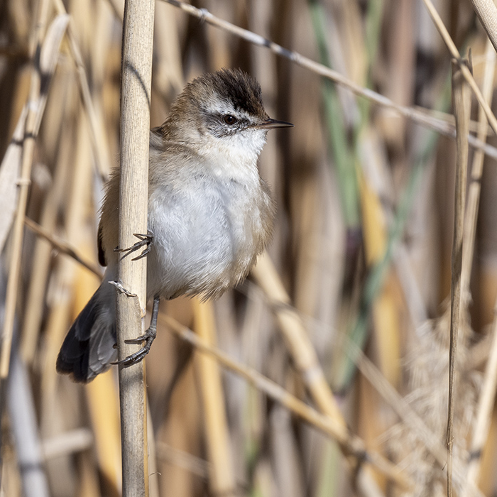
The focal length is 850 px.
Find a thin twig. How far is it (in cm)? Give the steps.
Pixel: (296, 406)
Opposite edges: (160, 314), (412, 484)
Apparent span = √((412 − 160)² + (484 − 314)²) = 304 px
Real span ≈ 10.9 cm
Depth = focal length × real span ÷ apparent span = 850 × 10.9 ÷ 304 = 30.5 cm
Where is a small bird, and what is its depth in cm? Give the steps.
Pixel: (185, 212)
Opposite edges: (89, 380), (259, 85)
Apparent span = √((259 − 89)² + (380 − 85)²) = 340 px
Real span ≈ 11.0 cm
Depth = focal length × real span ÷ apparent span = 850 × 11.0 ÷ 340 = 27.5 cm
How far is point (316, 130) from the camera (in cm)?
34.8
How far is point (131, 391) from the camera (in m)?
0.22
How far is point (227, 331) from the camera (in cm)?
34.9
